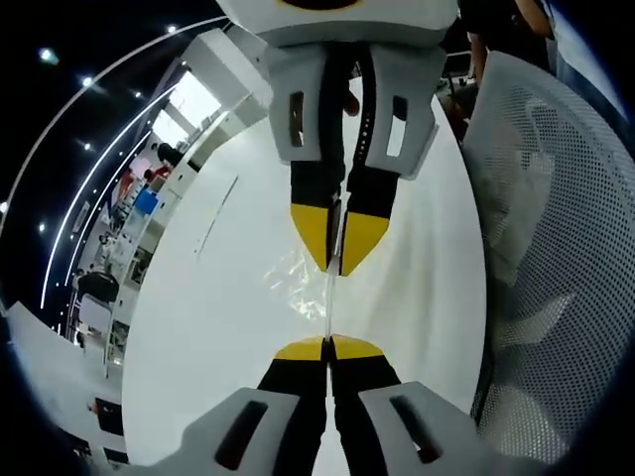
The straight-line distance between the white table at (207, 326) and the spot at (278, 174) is 35.9cm.
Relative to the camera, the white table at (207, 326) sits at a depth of 32.3cm.
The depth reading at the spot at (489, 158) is 18.0cm.
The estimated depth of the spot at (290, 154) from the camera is 9.3cm.
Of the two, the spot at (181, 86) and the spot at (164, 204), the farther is the spot at (181, 86).
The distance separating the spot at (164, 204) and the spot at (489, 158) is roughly 255.0cm.
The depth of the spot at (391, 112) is 7.1cm.
